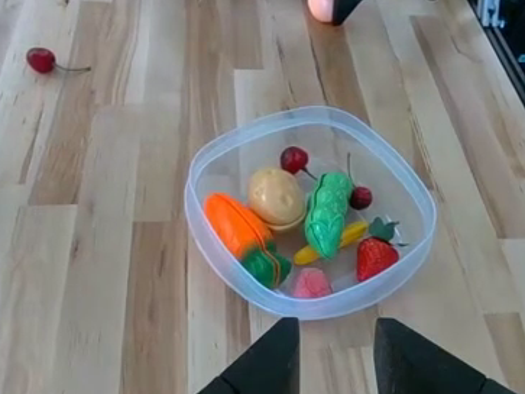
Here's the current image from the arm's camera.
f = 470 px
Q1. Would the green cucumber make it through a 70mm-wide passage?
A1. Yes.

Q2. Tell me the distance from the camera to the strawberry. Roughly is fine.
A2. 351mm.

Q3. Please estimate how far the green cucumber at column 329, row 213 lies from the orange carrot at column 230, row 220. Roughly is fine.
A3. 72mm.

